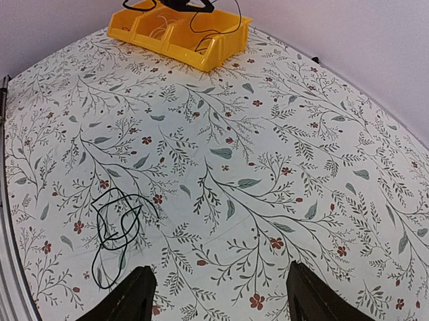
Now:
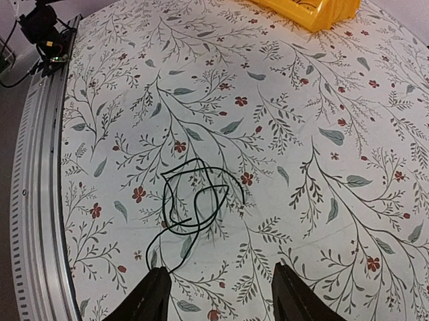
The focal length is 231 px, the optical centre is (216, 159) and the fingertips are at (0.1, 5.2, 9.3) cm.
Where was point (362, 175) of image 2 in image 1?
[251, 177]
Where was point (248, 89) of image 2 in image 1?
[151, 129]
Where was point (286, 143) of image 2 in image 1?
[185, 166]
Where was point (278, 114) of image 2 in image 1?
[176, 145]
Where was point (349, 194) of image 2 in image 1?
[242, 194]
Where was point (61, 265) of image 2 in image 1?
[25, 300]
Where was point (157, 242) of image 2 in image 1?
[99, 261]
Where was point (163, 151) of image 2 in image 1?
[92, 190]
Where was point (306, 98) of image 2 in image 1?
[198, 127]
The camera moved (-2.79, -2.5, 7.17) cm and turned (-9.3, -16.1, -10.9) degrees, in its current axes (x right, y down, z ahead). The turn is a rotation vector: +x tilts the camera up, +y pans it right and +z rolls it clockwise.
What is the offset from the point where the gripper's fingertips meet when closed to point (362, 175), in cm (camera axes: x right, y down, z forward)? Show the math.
In image 1: (251, 177)
Lens distortion: too large to triangulate
Depth ≈ 21.8 cm
Right of the camera ≈ 16.0 cm
Down from the camera ≈ 1.8 cm
From the fingertips = (right, down, depth) − fingertips = (16.0, 1.8, 21.8) − (0.1, 5.2, 9.3) = (15.9, -3.4, 12.5) cm
Between the fingers? no
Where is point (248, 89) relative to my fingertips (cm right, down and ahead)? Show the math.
In image 1: (151, 129)
Lens distortion: too large to triangulate
Depth ≈ 29.2 cm
Right of the camera ≈ 4.2 cm
Down from the camera ≈ -9.3 cm
From the fingertips = (right, down, depth) − fingertips = (4.2, -9.3, 29.2) − (0.1, 5.2, 9.3) = (4.1, -14.5, 19.9) cm
Between the fingers? no
